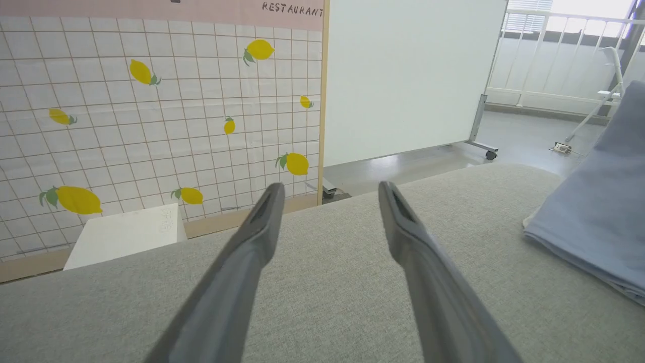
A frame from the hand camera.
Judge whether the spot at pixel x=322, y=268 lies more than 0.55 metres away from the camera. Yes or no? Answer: No
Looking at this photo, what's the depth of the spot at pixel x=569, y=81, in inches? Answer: 87.4 inches
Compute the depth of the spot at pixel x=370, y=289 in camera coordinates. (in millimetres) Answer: 214 millimetres
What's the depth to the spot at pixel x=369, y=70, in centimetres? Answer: 101.6 centimetres
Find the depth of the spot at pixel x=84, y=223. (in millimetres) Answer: 619 millimetres
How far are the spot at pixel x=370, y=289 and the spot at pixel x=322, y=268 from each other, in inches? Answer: 1.9 inches
